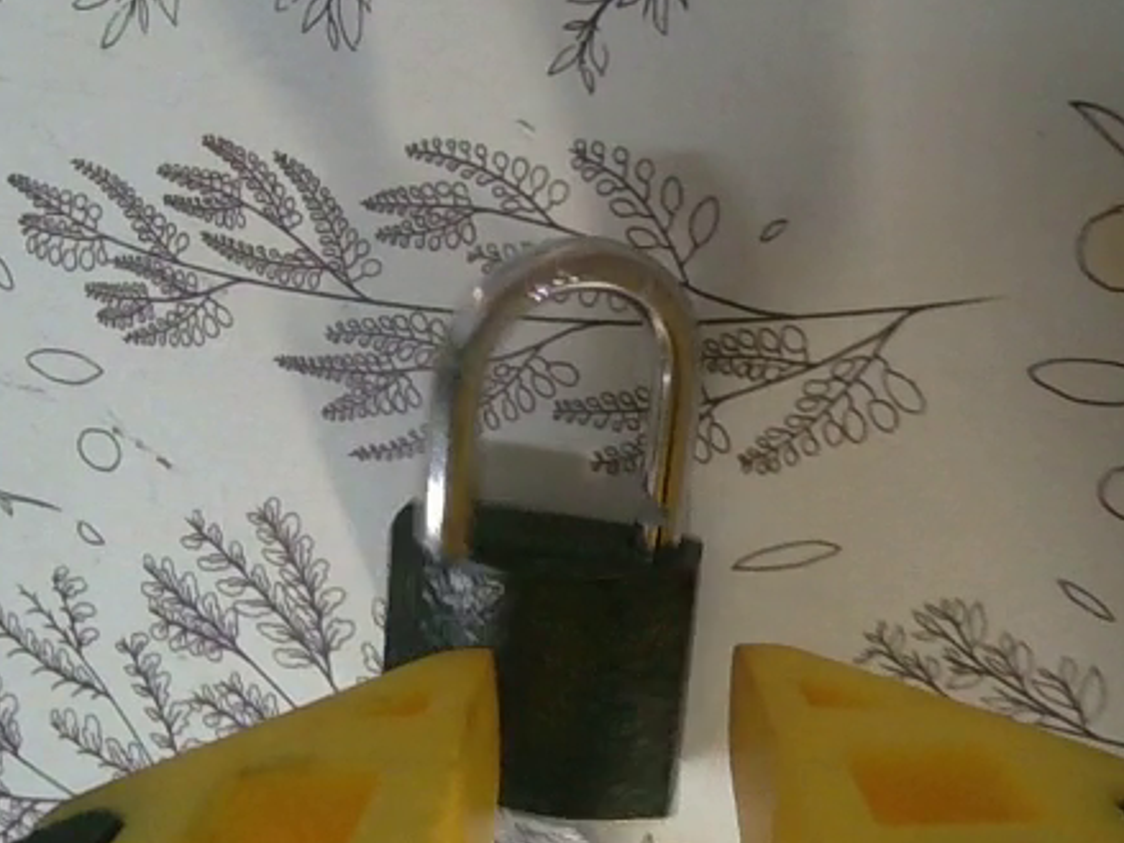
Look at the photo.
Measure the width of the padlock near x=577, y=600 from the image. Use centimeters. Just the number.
3.2
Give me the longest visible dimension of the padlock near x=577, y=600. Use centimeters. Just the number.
5.7
